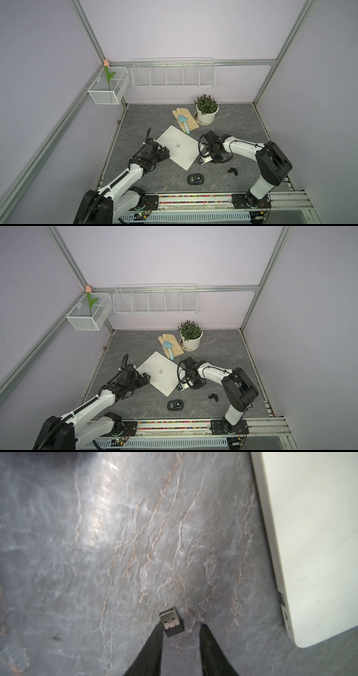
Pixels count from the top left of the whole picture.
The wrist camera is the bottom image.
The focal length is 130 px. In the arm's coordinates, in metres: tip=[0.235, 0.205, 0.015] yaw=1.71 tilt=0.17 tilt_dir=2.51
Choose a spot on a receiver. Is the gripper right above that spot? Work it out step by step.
Receiver: pixel (171, 621)
Spot straight below the gripper: (180, 629)
Gap right in the image ≈ -0.007 m
Gap up in the image ≈ 0.008 m
Image right, in the arm's axes = (cos(yaw), sin(yaw)) = (cos(1.71), sin(1.71)) = (-0.139, 0.990)
Image up, in the arm's axes = (-sin(yaw), cos(yaw)) = (-0.990, -0.139)
Move = gap right · image right + gap up · image up = -0.007 · (-0.139, 0.990) + 0.008 · (-0.990, -0.139) = (-0.007, -0.008) m
Goal = tip + move = (0.235, 0.205) + (-0.007, -0.008) = (0.228, 0.197) m
Distance to move = √((-0.007)² + (-0.008)²) = 0.011 m
Lined up (within 0.02 m)? 0.011 < 0.02, so yes
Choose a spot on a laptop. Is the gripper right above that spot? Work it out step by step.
Laptop: pixel (319, 539)
Spot straight below the gripper: (180, 629)
Gap right in the image ≈ 0.079 m
Gap up in the image ≈ 0.067 m
Image right, in the arm's axes = (cos(yaw), sin(yaw)) = (cos(1.71), sin(1.71)) = (-0.139, 0.990)
Image up, in the arm's axes = (-sin(yaw), cos(yaw)) = (-0.990, -0.139)
Move = gap right · image right + gap up · image up = 0.079 · (-0.139, 0.990) + 0.067 · (-0.990, -0.139) = (-0.077, 0.069) m
Goal = tip + move = (0.235, 0.205) + (-0.077, 0.069) = (0.158, 0.274) m
Distance to move = √((-0.077)² + 0.069²) = 0.103 m
Lined up (within 0.02 m)? 0.103 ≥ 0.02, so no
